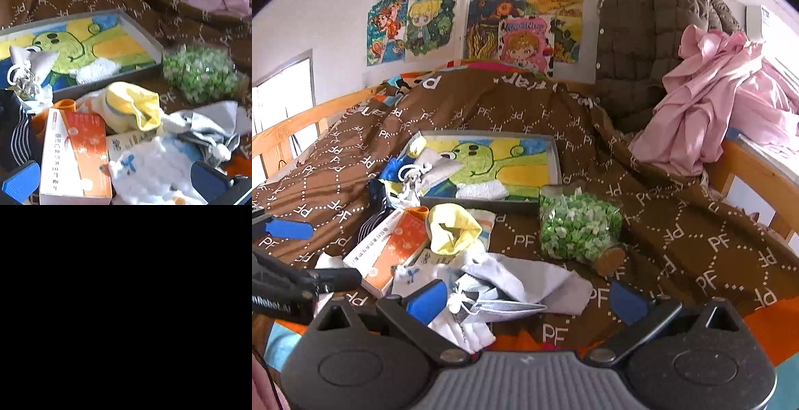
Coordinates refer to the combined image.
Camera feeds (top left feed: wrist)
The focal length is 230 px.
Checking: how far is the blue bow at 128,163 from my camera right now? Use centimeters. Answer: 26.3 centimeters.
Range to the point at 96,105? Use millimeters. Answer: 318 millimeters.
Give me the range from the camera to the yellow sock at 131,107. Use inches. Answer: 11.0 inches.
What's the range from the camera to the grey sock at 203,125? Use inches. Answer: 10.7 inches.
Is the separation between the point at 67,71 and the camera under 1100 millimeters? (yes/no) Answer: Yes.
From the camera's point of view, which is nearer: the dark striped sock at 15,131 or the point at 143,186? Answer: The point at 143,186.
